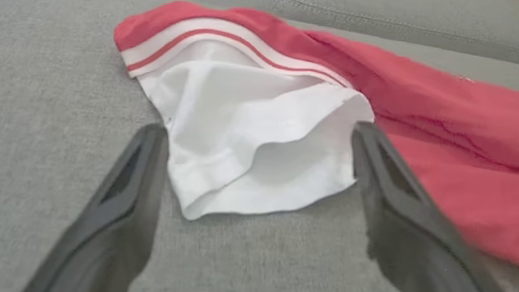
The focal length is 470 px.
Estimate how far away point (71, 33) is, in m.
0.31
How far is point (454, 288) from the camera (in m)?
0.07
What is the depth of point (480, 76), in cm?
42.2
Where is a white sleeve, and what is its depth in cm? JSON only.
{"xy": [246, 136], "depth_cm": 23.3}
